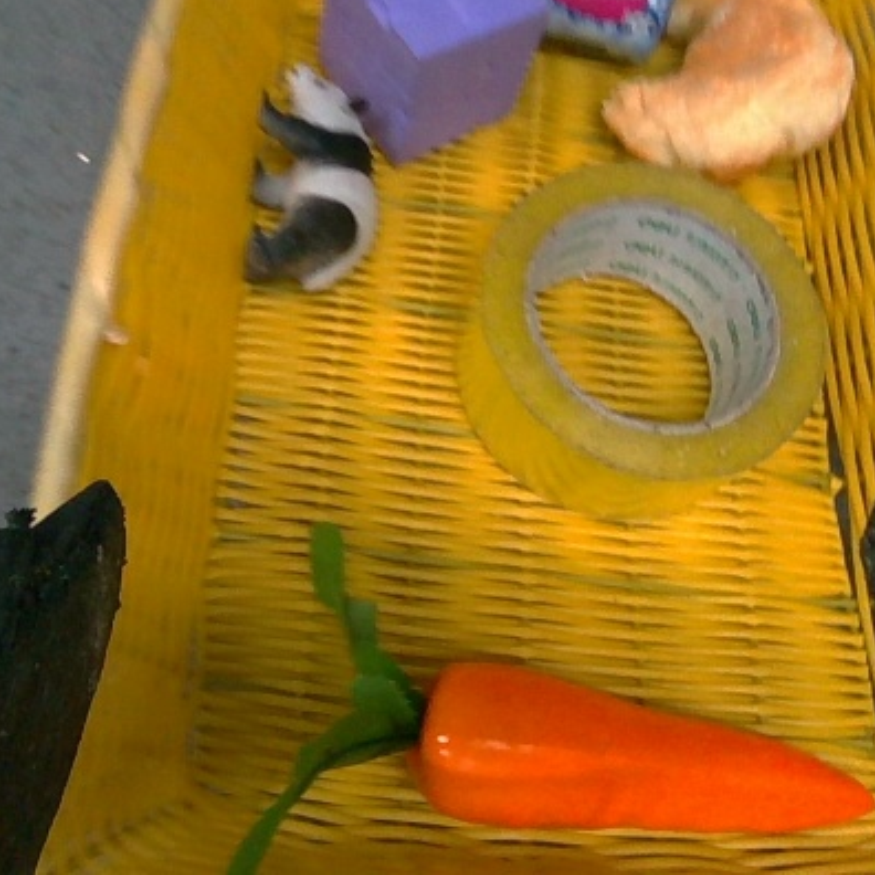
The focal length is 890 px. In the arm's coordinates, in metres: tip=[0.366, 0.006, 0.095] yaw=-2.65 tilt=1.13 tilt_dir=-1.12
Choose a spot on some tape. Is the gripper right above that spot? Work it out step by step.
Tape: pixel (661, 228)
Spot straight below the gripper: (379, 763)
Gap right in the image ≈ 0.088 m
Gap up in the image ≈ 0.162 m
Image right, in the arm's axes = (cos(yaw), sin(yaw)) = (cos(-2.65), sin(-2.65)) = (-0.882, -0.472)
Image up, in the arm's axes = (-sin(yaw), cos(yaw)) = (0.472, -0.882)
Move = gap right * image right + gap up * image up = 0.088 * (-0.882, -0.472) + 0.162 * (0.472, -0.882) = (-0.001, -0.184) m
New position = tip + move = (0.366, 0.006) + (-0.001, -0.184) = (0.365, -0.178) m
Length of the move = sqrt((-0.001)^2 + (-0.184)^2) = 0.184 m
Lined up (within 0.02 m)? 0.184 >= 0.02, so no
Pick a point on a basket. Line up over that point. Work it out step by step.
Basket: pixel (250, 412)
Spot straight below the gripper: (379, 763)
Gap right in the image ≈ -0.045 m
Gap up in the image ≈ 0.107 m
Image right, in the arm's axes = (cos(yaw), sin(yaw)) = (cos(-2.65), sin(-2.65)) = (-0.882, -0.472)
Image up, in the arm's axes = (-sin(yaw), cos(yaw)) = (0.472, -0.882)
Move = gap right * image right + gap up * image up = -0.045 * (-0.882, -0.472) + 0.107 * (0.472, -0.882) = (0.090, -0.073) m
New position = tip + move = (0.366, 0.006) + (0.090, -0.073) = (0.456, -0.067) m
Length of the move = sqrt(0.090^2 + (-0.073)^2) = 0.116 m
Lined up before moving (within 0.02 m)? 0.116 >= 0.02, so no
